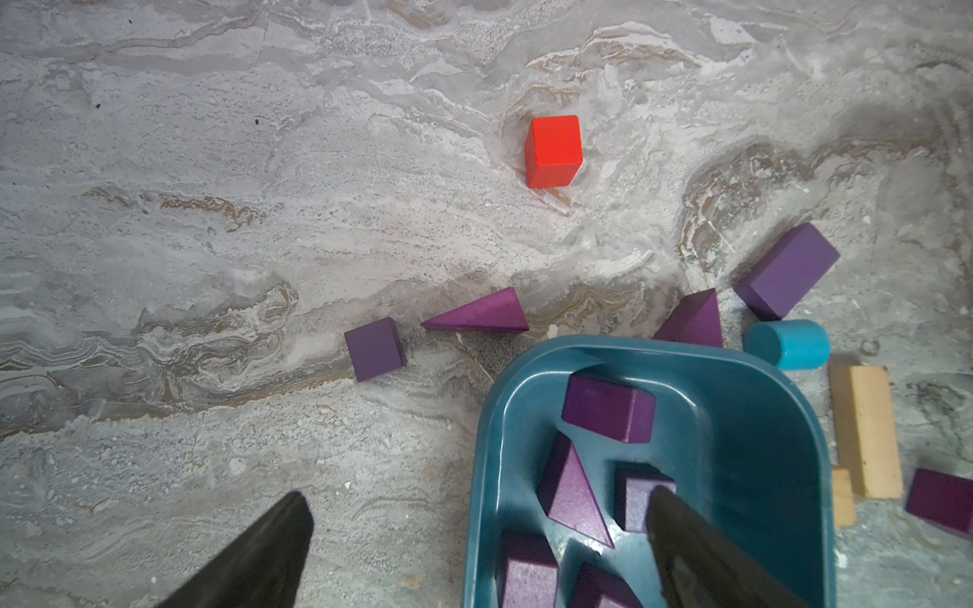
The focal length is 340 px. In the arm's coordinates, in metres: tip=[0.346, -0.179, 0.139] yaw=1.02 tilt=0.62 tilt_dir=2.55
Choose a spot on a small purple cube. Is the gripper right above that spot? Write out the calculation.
Small purple cube: at (376, 353)
Where the gripper would land: (475, 453)
Offset right in the picture ≈ -0.058 m
Offset up in the picture ≈ 0.043 m
Picture right, in the arm's axes = (cos(yaw), sin(yaw)) = (cos(1.02), sin(1.02)) = (0.523, 0.852)
Picture up, in the arm's axes = (-sin(yaw), cos(yaw)) = (-0.852, 0.523)
Move = offset right * picture right + offset up * picture up = -0.058 * (0.523, 0.852) + 0.043 * (-0.852, 0.523) = (-0.067, -0.027) m
Target = tip + move = (0.346, -0.179) + (-0.067, -0.027) = (0.279, -0.206) m
Length of the move = sqrt((-0.067)^2 + (-0.027)^2) = 0.072 m
Lined up (within 0.02 m)? 0.072 >= 0.02, so no
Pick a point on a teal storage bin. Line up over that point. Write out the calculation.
Teal storage bin: at (738, 438)
Where the gripper would land: (475, 453)
Offset right in the picture ≈ 0.151 m
Offset up in the picture ≈ -0.003 m
Picture right, in the arm's axes = (cos(yaw), sin(yaw)) = (cos(1.02), sin(1.02)) = (0.523, 0.852)
Picture up, in the arm's axes = (-sin(yaw), cos(yaw)) = (-0.852, 0.523)
Move = offset right * picture right + offset up * picture up = 0.151 * (0.523, 0.852) + (-0.003) * (-0.852, 0.523) = (0.082, 0.127) m
Target = tip + move = (0.346, -0.179) + (0.082, 0.127) = (0.428, -0.052) m
Length of the move = sqrt(0.082^2 + 0.127^2) = 0.151 m
Lined up to begin with (within 0.02 m)? 0.151 >= 0.02, so no
